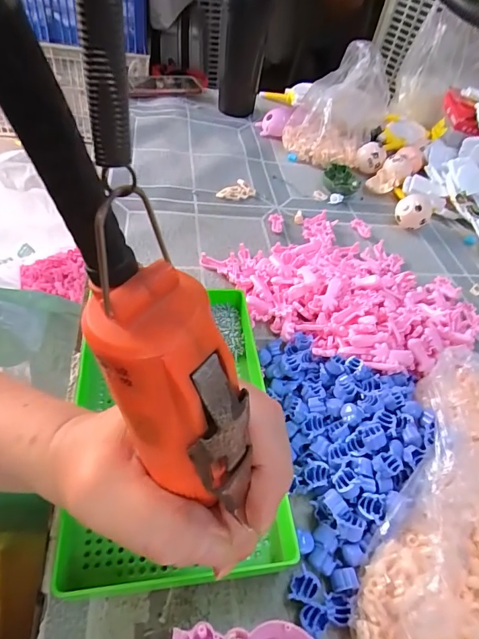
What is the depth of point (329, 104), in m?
0.60
